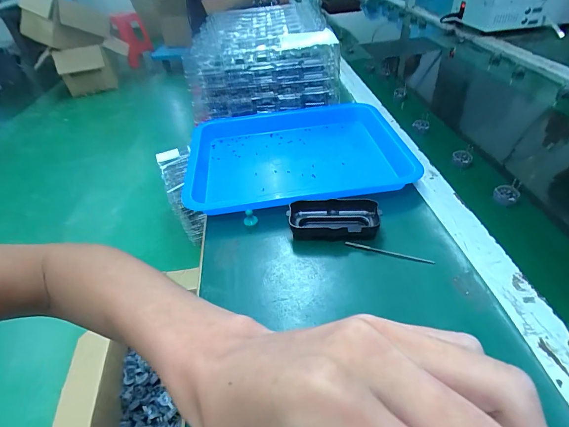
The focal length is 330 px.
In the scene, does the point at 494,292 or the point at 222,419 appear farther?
the point at 494,292

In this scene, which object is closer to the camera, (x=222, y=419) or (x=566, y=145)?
(x=222, y=419)

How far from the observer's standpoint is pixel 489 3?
0.94 m

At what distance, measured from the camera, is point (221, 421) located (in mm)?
115

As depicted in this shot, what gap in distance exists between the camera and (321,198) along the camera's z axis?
0.43 metres

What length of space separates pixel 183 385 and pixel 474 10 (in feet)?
4.34

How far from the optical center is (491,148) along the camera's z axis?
1270 mm

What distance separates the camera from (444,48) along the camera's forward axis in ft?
3.98

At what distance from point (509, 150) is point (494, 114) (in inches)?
8.31

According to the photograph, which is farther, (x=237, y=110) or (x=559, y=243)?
(x=237, y=110)

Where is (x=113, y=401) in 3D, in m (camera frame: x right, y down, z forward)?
(-0.434, 0.475, 0.836)

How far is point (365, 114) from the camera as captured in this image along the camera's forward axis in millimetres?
599

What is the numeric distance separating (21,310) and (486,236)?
0.47 metres

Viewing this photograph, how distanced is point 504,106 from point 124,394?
1.47m

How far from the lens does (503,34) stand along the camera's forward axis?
101.9 cm

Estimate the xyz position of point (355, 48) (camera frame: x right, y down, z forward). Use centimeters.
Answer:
(22.8, -52.6, 105.3)

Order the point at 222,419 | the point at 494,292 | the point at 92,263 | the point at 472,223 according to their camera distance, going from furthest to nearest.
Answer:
the point at 472,223 → the point at 494,292 → the point at 92,263 → the point at 222,419

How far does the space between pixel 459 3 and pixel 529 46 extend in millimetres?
285

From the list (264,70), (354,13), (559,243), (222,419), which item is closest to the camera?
(222,419)

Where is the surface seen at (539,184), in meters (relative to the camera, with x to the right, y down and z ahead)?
(0.863, -0.098, 1.116)

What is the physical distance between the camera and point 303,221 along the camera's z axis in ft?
1.40

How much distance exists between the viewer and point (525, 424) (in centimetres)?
9.3

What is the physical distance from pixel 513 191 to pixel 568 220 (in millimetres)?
884
